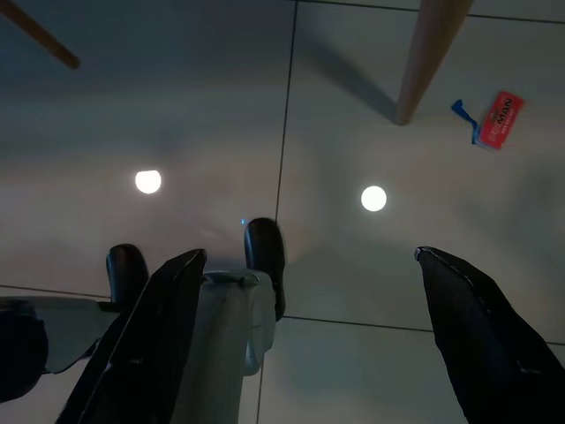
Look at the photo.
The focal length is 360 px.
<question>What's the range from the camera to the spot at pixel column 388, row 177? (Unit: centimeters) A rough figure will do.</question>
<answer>~65 centimeters</answer>
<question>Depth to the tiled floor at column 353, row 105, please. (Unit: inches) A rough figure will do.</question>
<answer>~25 inches</answer>
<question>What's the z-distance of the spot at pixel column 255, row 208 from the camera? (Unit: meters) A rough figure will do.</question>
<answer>~0.67 meters</answer>
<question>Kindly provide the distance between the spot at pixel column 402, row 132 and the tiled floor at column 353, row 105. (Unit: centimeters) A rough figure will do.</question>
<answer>~10 centimeters</answer>
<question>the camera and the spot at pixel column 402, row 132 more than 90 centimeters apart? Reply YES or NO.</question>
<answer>NO</answer>
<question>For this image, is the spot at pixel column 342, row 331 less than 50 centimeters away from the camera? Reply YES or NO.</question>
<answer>NO</answer>
